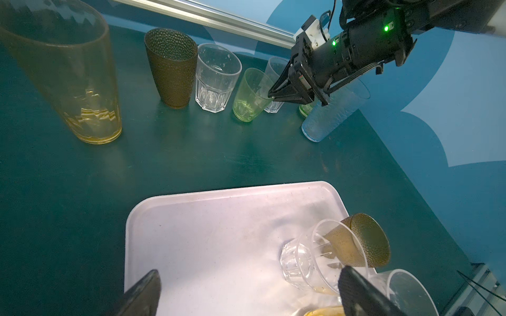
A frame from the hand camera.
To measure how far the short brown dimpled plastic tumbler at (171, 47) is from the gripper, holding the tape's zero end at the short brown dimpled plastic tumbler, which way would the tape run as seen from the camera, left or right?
right

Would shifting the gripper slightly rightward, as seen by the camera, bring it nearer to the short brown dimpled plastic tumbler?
no

